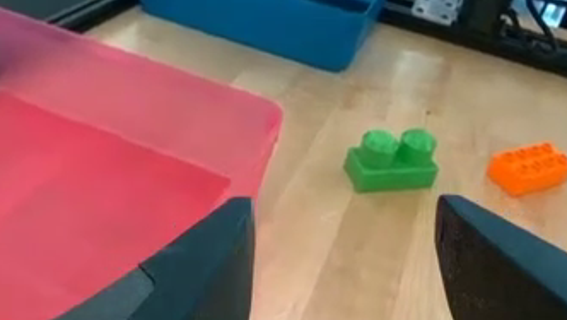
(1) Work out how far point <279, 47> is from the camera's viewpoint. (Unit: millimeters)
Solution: 561 millimeters
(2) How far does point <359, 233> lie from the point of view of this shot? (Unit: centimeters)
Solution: 37.6 centimeters
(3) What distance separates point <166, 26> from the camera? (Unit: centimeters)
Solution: 58.3 centimeters
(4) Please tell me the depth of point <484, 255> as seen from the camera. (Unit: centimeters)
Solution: 8.3 centimeters
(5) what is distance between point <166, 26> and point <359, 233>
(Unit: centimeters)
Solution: 33.2 centimeters
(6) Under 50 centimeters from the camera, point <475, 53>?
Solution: no
